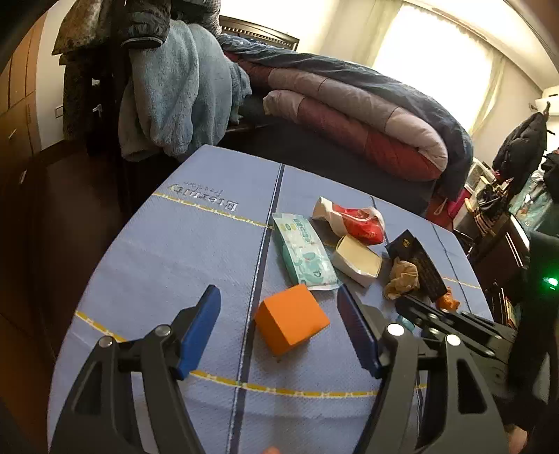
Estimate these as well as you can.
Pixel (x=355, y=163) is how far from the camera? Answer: ~0.511 metres
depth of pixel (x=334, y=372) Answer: ~0.139 metres
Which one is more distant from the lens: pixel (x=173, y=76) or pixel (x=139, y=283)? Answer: pixel (x=173, y=76)
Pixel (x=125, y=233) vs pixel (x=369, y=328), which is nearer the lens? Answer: pixel (x=369, y=328)
